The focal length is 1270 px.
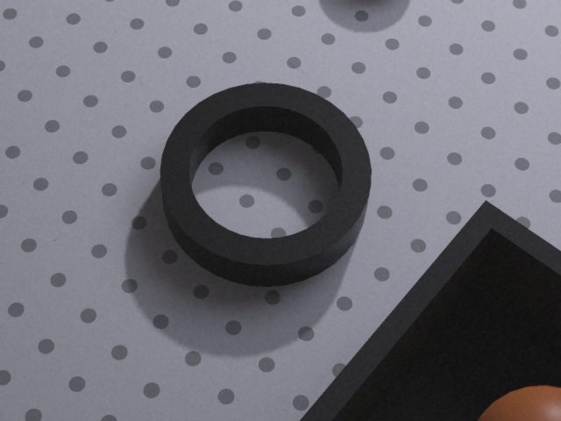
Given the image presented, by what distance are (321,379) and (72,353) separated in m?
0.119

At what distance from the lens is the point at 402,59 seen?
692mm

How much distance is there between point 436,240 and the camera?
0.639 meters

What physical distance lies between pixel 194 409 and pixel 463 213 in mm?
170

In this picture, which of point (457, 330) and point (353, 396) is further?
point (457, 330)

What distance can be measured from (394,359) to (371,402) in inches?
1.13

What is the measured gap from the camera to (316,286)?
2.049ft

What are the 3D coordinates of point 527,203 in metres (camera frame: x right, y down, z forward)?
(0.126, -0.003, 0.650)

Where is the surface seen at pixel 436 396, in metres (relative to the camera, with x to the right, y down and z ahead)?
(0.073, 0.087, 0.595)

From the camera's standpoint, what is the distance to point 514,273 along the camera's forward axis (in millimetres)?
573

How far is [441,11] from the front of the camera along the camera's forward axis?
708 mm

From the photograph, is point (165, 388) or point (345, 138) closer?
point (165, 388)

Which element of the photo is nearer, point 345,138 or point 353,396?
point 353,396

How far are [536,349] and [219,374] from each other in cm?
15.2

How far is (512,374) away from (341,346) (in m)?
0.082

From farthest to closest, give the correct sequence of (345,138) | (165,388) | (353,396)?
(345,138) → (165,388) → (353,396)

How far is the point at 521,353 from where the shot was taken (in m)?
0.607

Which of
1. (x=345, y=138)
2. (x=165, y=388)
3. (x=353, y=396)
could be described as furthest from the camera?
(x=345, y=138)

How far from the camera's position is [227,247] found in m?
0.607

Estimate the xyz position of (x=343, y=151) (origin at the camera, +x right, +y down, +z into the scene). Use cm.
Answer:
(3.1, -3.0, 63.4)

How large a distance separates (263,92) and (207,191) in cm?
5.8

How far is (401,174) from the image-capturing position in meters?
0.657

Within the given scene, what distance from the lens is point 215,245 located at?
60.7 centimetres
